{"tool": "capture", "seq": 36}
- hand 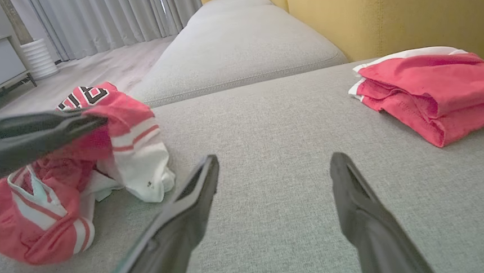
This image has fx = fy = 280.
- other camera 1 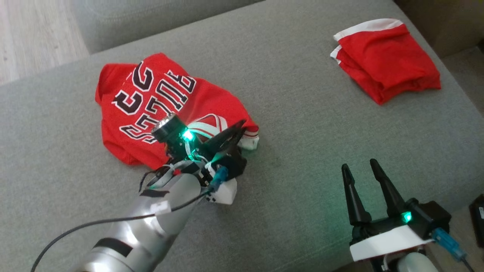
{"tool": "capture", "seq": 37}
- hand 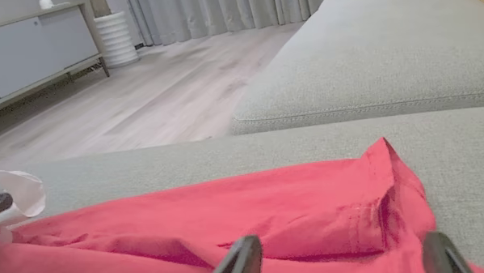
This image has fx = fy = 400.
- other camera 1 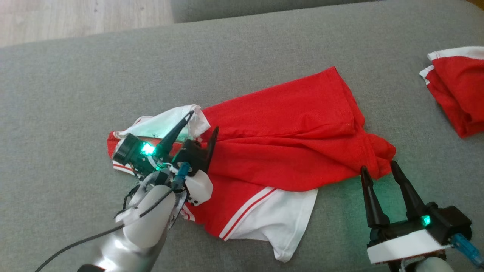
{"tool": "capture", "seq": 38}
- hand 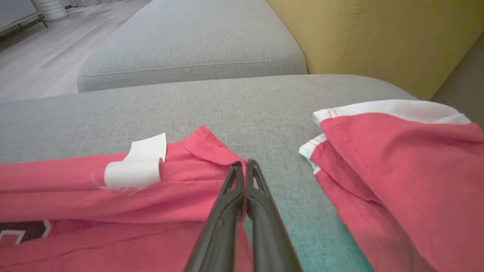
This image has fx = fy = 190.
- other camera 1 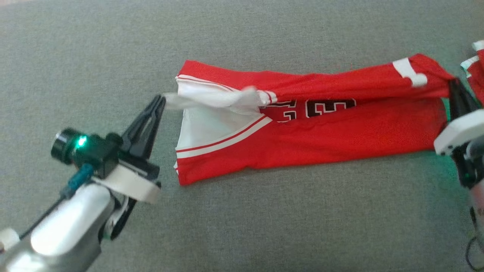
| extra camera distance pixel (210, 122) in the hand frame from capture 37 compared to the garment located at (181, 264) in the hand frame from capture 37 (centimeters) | 155.2 |
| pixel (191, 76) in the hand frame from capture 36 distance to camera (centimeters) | 66.5 |
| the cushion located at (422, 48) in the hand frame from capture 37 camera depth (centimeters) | 63.3 |
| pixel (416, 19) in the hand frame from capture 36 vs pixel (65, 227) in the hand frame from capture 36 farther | pixel (416, 19) in the hand frame from capture 36 |
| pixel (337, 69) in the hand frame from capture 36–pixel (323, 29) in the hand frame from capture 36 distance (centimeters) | 48.2 |
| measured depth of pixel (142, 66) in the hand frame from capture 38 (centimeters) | 39.0 |
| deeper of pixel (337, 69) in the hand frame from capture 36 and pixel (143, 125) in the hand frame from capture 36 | pixel (337, 69) in the hand frame from capture 36 |
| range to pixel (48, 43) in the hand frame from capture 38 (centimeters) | 158.1 |
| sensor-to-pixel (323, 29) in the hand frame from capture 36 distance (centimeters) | 85.9 |
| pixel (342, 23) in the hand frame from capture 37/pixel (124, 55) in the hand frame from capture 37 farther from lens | pixel (124, 55) in the hand frame from capture 37 |
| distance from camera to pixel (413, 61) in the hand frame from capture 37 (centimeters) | 60.2 |
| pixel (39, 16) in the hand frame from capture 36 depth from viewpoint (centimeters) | 343.3 |
